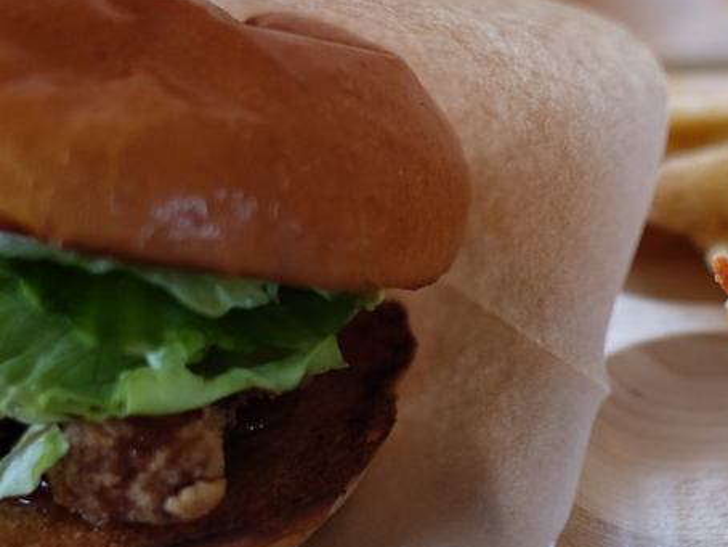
Prompt: Please report the distance between the lens and the fried chicken piece located at (143, 467).
Response: about 0.310 m

